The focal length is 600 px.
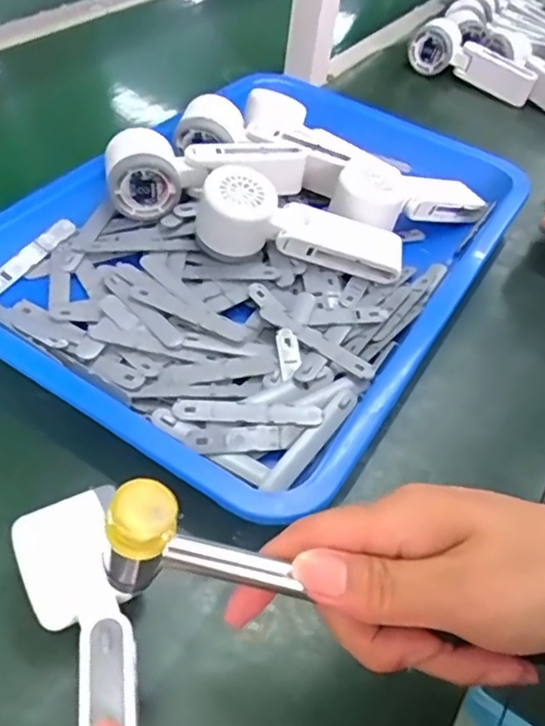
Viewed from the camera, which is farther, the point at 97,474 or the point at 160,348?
the point at 160,348

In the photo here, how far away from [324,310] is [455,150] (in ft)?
0.890

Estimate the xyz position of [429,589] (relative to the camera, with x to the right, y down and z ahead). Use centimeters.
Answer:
(5.4, 7.8, 20.7)

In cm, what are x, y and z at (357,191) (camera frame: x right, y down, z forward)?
(6.8, -13.9, 48.9)

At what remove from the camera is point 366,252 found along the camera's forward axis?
47.9 cm

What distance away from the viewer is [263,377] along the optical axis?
1.344 feet

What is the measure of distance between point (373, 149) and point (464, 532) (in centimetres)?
52.4

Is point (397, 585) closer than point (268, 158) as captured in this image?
Yes

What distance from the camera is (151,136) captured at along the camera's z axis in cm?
49.9

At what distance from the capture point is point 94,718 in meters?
0.246

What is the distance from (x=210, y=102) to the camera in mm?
557

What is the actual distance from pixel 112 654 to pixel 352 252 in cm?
33.2

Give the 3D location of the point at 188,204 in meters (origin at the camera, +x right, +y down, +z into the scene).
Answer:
(-0.070, -0.132, 0.501)

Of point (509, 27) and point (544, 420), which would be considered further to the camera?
point (509, 27)

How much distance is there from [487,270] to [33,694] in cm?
46.3

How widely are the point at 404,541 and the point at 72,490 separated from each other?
22.2 centimetres

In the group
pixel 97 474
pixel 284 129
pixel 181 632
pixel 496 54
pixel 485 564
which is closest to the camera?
pixel 485 564

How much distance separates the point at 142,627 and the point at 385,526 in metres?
0.160

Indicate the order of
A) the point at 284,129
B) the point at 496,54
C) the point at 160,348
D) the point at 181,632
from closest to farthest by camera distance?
1. the point at 181,632
2. the point at 160,348
3. the point at 284,129
4. the point at 496,54

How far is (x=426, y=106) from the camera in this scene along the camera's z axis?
844 millimetres

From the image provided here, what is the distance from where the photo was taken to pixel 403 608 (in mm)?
209

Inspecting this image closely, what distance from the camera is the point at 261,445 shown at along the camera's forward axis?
37.6 centimetres

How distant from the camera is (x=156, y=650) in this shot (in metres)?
0.306
